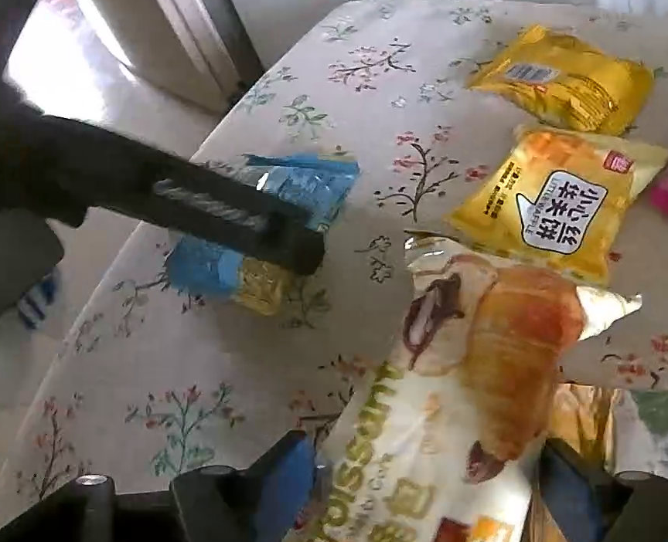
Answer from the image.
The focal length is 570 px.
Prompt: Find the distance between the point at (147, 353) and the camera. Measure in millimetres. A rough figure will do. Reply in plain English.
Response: Approximately 247mm.

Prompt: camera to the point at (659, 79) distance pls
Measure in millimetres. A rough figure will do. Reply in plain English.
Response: Around 255mm.

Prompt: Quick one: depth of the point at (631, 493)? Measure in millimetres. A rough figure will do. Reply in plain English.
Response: I'd estimate 80mm.

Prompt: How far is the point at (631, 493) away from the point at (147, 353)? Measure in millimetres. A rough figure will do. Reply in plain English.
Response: ~213mm

